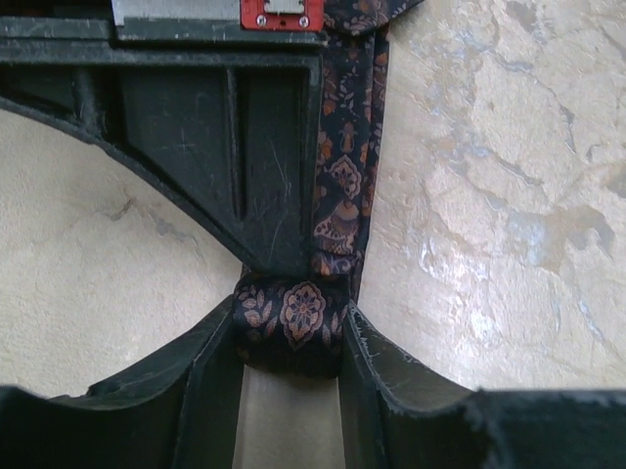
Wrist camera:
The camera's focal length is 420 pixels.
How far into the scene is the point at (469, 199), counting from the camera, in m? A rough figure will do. Relative to the camera, the point at (469, 199) sits at a depth of 0.18 m.
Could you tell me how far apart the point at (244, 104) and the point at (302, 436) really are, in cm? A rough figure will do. Straight-line distance, the point at (244, 104) to the point at (302, 436): 11 cm.
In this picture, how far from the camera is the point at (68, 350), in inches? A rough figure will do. The range from the camera to the point at (68, 350) is 6 in.
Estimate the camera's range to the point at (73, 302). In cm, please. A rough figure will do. The estimated depth of the point at (73, 302) from the camera is 16 cm.
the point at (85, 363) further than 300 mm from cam No.
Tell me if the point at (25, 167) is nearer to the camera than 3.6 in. No.
